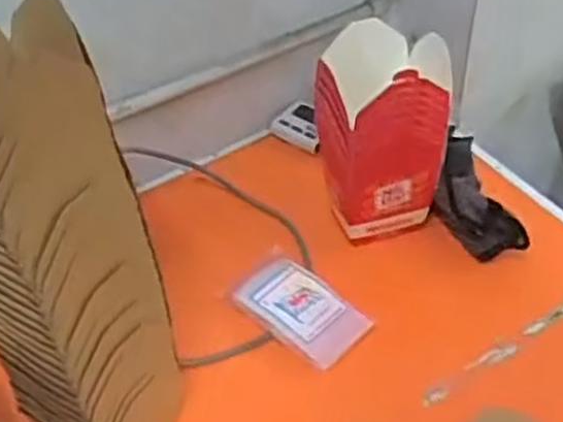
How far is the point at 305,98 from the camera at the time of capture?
1.03 meters

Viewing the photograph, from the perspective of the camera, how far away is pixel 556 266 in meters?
0.90

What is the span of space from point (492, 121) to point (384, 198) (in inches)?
13.34

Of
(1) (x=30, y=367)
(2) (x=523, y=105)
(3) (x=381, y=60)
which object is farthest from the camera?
(2) (x=523, y=105)

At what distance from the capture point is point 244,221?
964 millimetres

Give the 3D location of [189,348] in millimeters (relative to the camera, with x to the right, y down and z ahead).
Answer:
(-92, 136, 818)

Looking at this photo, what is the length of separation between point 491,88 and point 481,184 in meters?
0.21

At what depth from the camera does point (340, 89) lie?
2.538 feet

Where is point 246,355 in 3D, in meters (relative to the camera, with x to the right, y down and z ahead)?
(-0.034, 0.143, 0.820)

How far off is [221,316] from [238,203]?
0.17m

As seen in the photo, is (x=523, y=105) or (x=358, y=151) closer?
(x=358, y=151)

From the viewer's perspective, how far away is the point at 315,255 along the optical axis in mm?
929

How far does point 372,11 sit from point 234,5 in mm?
220

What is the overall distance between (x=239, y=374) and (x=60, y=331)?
0.975 feet

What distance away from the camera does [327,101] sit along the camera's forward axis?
2.648 feet

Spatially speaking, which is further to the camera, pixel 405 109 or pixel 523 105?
pixel 523 105

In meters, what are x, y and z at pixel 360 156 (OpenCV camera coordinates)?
(0.079, -0.055, 0.838)

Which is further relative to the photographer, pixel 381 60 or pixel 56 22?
pixel 381 60

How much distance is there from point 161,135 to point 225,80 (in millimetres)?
101

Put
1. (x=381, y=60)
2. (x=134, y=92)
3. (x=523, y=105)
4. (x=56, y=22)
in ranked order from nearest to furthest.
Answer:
(x=56, y=22) < (x=381, y=60) < (x=134, y=92) < (x=523, y=105)

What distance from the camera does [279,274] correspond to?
873mm

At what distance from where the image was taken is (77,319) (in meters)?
0.57

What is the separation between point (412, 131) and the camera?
0.82 meters
